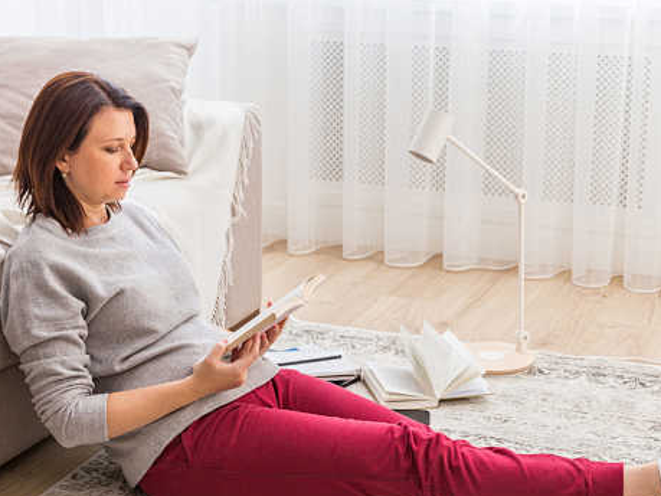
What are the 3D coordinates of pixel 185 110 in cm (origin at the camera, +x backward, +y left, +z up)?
(-289, 37, 35)

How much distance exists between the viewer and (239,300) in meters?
2.93

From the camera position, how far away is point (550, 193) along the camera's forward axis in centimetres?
348

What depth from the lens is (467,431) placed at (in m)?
2.35

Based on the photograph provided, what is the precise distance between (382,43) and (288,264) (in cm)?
75

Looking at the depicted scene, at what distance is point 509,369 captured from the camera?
2660 mm

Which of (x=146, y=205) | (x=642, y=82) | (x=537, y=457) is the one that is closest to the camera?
(x=537, y=457)

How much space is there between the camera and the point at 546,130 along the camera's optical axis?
11.3 ft

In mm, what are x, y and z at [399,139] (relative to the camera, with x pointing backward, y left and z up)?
(-3573, -217, 341)

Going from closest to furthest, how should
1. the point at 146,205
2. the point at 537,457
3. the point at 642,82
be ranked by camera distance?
the point at 537,457
the point at 146,205
the point at 642,82

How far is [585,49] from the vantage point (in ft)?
10.9

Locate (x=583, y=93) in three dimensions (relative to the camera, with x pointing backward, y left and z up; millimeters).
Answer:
(-3344, -741, 453)

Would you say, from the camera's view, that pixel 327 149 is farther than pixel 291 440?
Yes

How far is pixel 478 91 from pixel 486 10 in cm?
24

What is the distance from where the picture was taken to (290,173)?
12.2ft

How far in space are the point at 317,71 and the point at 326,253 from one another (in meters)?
0.59

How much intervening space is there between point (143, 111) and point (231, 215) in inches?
33.1

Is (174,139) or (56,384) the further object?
(174,139)

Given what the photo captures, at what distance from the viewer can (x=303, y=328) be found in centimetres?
298

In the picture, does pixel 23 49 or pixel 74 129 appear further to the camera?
pixel 23 49

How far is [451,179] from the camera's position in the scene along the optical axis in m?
3.55

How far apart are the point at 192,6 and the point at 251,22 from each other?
0.68ft

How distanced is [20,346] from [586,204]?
201 cm
